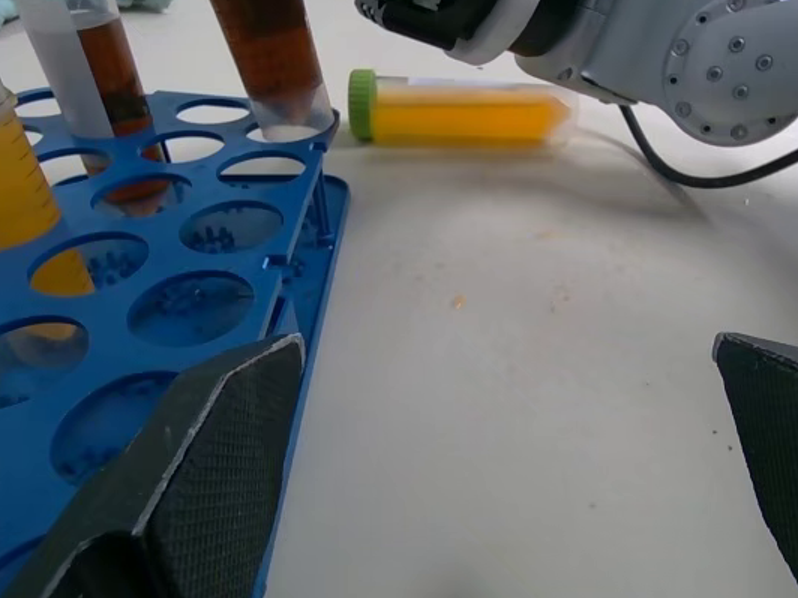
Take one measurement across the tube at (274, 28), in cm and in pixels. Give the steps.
Actual size ≈ 2.7 cm
Endpoints: (230, 46), (304, 17)
Size in pixels = √((304 - 230)² + (46 - 17)²) = 79 px
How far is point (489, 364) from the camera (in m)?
0.188
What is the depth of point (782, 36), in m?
0.209
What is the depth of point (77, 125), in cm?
20.5
